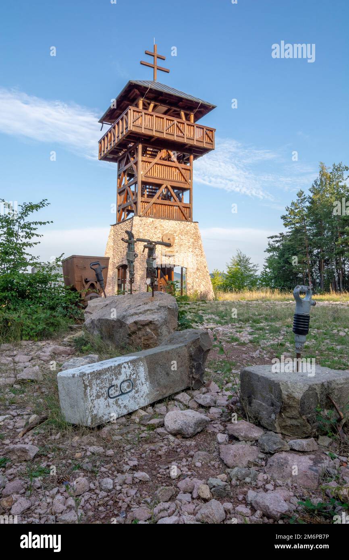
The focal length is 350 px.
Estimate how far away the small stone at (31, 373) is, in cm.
434.0
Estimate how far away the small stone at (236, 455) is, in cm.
252.1
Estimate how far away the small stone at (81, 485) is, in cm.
223.8
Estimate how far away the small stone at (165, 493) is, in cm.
215.0
